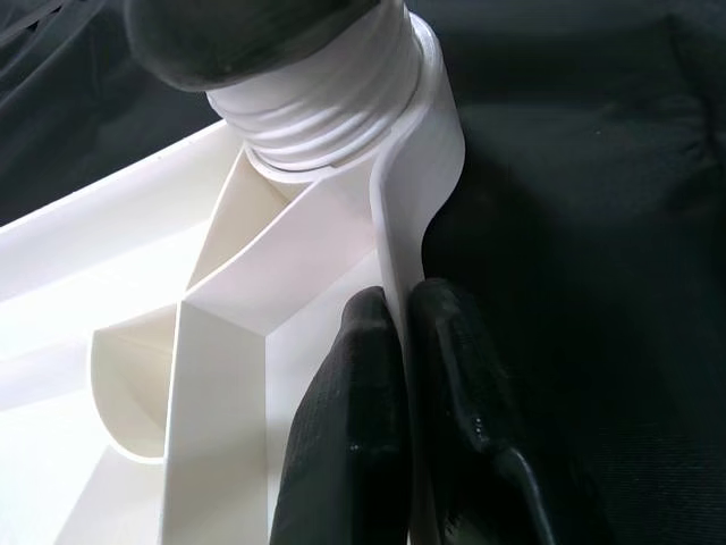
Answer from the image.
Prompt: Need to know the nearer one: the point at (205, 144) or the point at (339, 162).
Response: point at (339, 162)

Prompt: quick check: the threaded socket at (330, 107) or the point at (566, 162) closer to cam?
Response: threaded socket at (330, 107)

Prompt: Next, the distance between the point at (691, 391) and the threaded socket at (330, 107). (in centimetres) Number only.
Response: 9.3

